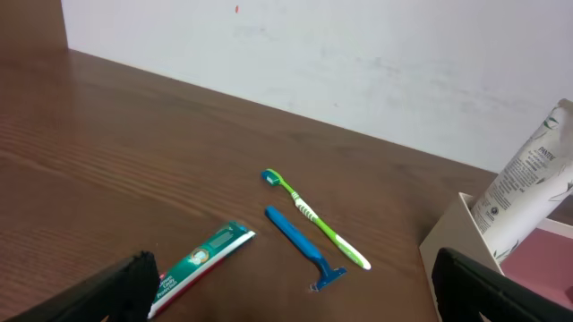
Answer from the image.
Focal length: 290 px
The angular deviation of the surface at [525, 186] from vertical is 10 degrees.
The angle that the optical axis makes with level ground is 32 degrees.
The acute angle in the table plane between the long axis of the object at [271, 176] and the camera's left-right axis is 58 degrees.
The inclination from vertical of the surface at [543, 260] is 2 degrees.
